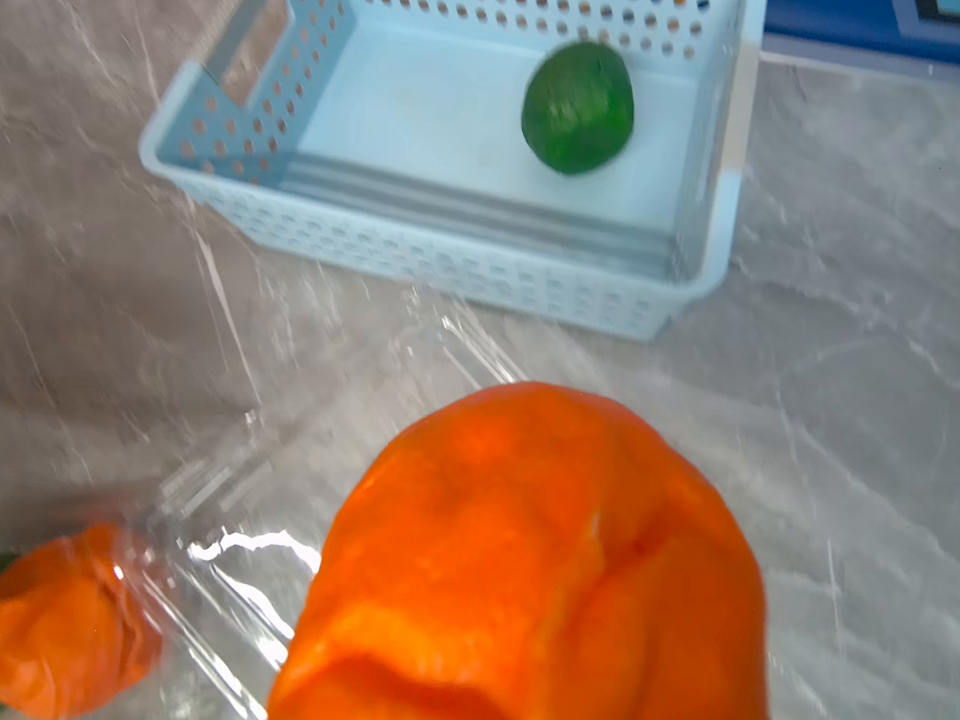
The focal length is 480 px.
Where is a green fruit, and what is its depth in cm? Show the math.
Pixel: (576, 105)
Edge pixels: (521, 127), (632, 90)
Size in the image = √((632 - 521)² + (127 - 90)²) = 117 px
Physical size ≈ 6.9 cm
Distance = focal length · physical size / size in the image = 480 · 6.9 / 117 = 28.3 cm
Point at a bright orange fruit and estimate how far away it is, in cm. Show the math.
Pixel: (58, 639)
Edge pixels: (25, 555), (84, 713)
Size in the image = √((84 - 25)² + (713 - 555)²) = 169 px
Physical size ≈ 7.2 cm
Distance = focal length · physical size / size in the image = 480 · 7.2 / 169 = 20.4 cm
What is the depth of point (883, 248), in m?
0.30
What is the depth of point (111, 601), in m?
0.22
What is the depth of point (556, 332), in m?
0.29
